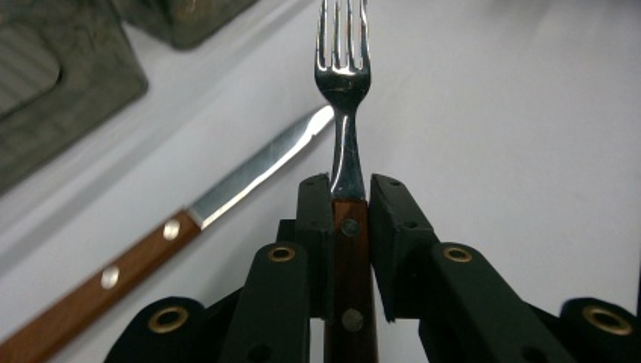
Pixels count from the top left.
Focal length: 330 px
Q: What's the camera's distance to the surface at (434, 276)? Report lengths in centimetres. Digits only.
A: 6.8
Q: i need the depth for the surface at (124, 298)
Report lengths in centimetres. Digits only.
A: 12.9
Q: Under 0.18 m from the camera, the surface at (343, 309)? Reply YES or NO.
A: YES.
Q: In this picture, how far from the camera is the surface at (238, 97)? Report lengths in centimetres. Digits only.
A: 18.6
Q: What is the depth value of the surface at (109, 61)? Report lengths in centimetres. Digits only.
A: 15.3
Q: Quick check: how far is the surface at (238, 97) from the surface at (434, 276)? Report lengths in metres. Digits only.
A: 0.153
